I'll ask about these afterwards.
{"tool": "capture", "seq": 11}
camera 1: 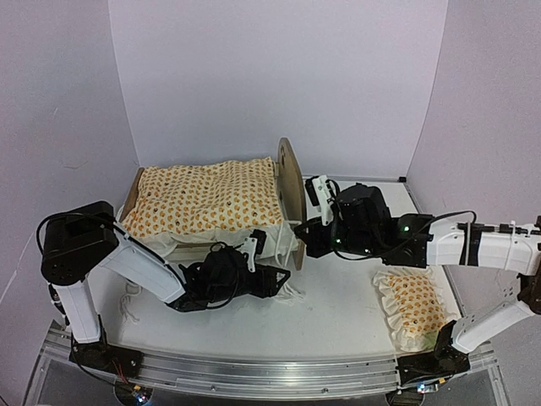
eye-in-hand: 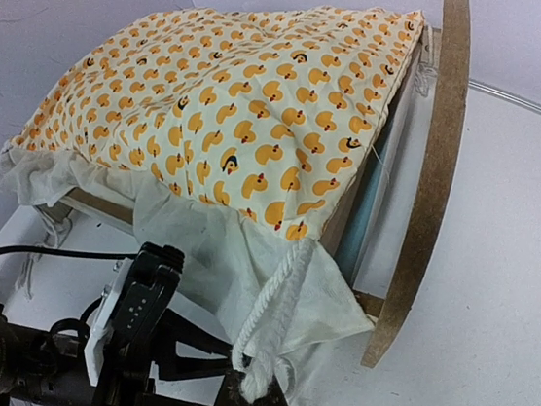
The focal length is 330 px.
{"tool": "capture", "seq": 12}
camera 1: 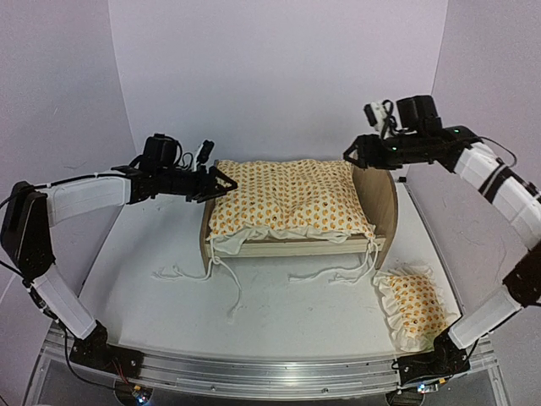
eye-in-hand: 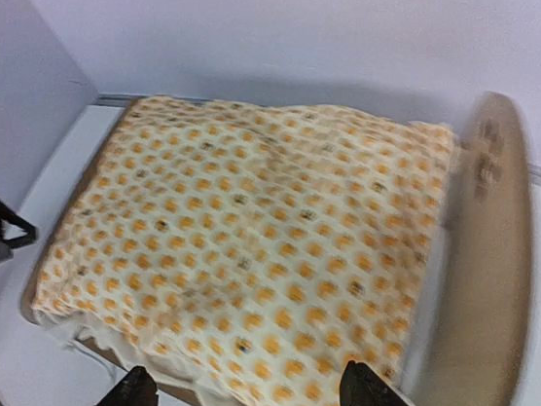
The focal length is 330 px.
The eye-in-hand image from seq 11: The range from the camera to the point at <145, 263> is 14.9 centimetres.
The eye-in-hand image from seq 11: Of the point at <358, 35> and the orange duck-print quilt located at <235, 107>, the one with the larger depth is the point at <358, 35>.
